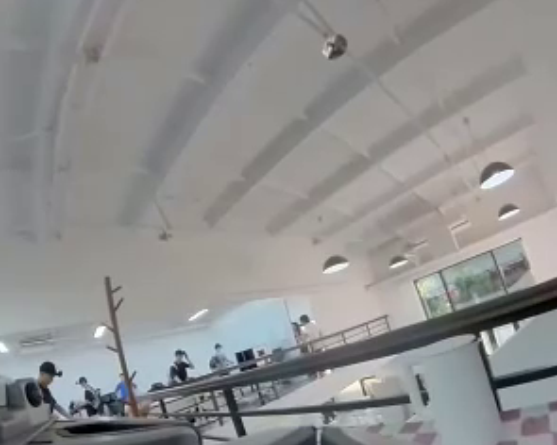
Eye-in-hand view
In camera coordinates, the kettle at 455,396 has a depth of 0.43 metres.
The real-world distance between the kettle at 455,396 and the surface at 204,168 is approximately 4.12 metres.
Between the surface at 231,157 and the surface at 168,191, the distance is 1.05 metres.
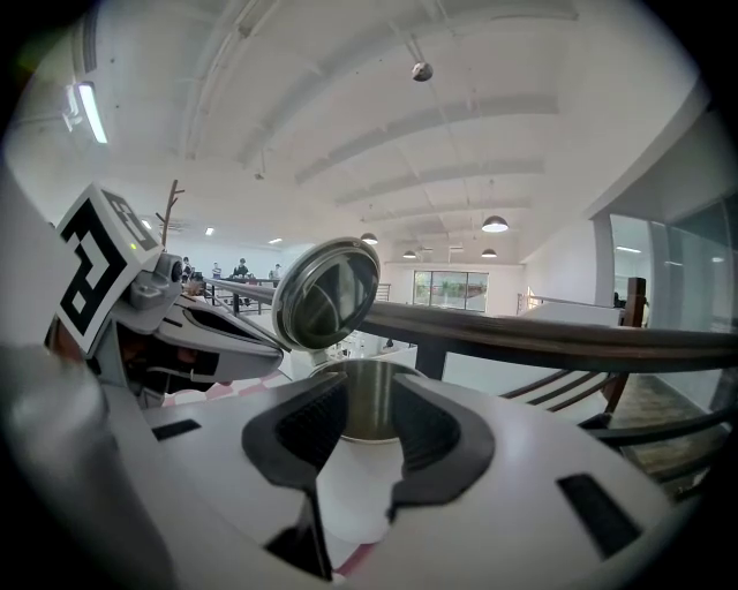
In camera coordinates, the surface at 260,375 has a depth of 0.12 metres.
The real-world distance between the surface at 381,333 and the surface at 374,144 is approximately 3.60 metres.
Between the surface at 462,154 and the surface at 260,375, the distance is 4.18 metres.
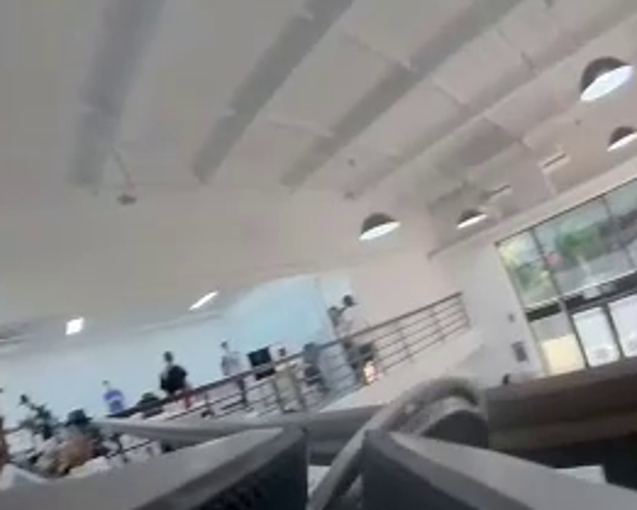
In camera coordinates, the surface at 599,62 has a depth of 2.43 metres.
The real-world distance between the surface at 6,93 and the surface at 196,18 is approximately 1.68 metres.
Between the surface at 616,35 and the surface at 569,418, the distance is 5.64 metres.
